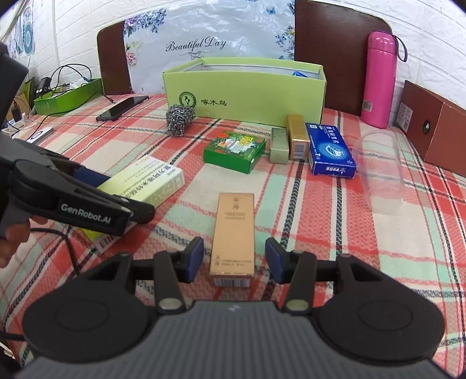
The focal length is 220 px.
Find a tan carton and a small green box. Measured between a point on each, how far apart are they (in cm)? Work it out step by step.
Tan carton: at (233, 233), depth ≈ 14.4 cm
Small green box: at (234, 152), depth ≈ 25.4 cm
Difference in the image plane ≈ 7.3 cm
Depth difference = 25.4 − 14.4 = 11.0 cm
Total distance = √(difference in the image plane² + depth difference²) = √(7.3² + 11.0²) = 13.2 cm
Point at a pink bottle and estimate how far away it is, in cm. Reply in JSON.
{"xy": [379, 79], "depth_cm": 30.4}
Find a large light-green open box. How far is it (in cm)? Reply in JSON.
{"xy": [245, 90], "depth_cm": 32.0}
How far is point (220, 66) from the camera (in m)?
0.448
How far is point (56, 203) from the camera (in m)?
0.092
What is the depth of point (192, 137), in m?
0.324
